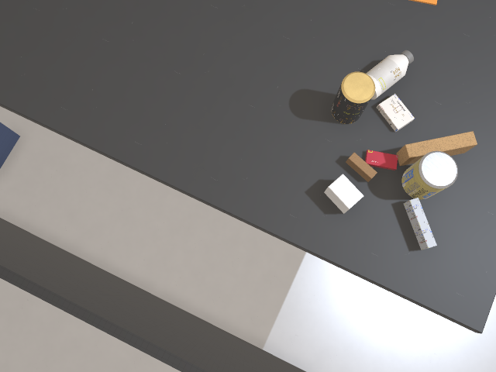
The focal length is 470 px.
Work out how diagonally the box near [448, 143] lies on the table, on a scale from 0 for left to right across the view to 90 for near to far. 12 degrees.
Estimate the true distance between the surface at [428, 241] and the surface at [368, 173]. 17.5 centimeters.
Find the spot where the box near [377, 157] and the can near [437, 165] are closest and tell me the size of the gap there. 1.8 centimeters.
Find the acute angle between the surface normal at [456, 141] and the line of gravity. 0 degrees.
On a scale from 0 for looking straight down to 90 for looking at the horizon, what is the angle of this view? 13 degrees.
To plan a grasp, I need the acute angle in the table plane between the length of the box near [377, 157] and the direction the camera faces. 79 degrees.
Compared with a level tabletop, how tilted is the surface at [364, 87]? 0 degrees.
